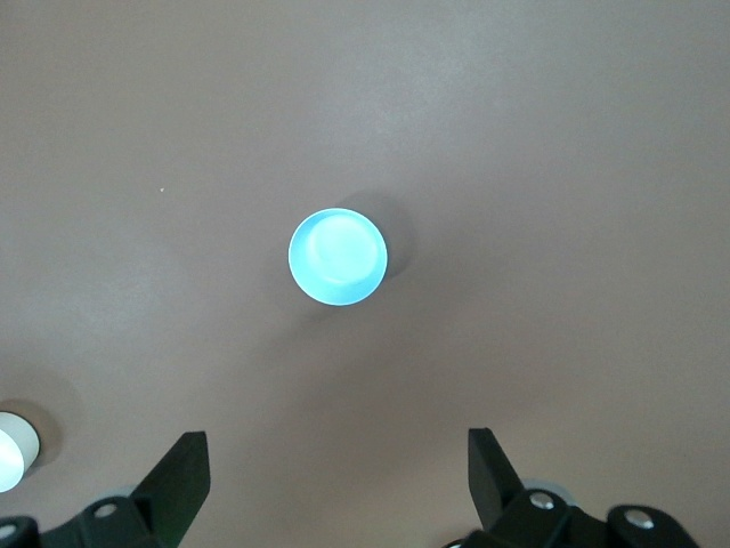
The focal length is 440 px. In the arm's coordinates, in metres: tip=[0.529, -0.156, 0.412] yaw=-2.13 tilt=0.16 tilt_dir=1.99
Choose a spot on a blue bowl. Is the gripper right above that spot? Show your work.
Blue bowl: at (338, 254)
Going straight down, the gripper lands at: (383, 247)
Error right in the picture ≈ -0.061 m
Error up in the picture ≈ -0.015 m
Picture right, in the arm's axes = (cos(yaw), sin(yaw)) = (cos(-2.13), sin(-2.13)) = (-0.531, -0.848)
Picture up, in the arm's axes = (-sin(yaw), cos(yaw)) = (0.848, -0.531)
Move = error right * picture right + error up * picture up = -0.061 * (-0.531, -0.848) + (-0.015) * (0.848, -0.531) = (0.020, 0.060) m
New position = tip + move = (0.529, -0.156) + (0.020, 0.060) = (0.549, -0.096) m
Distance to move = sqrt(0.020^2 + 0.060^2) = 0.063 m
Lined up (within 0.02 m)? 0.063 >= 0.02, so no
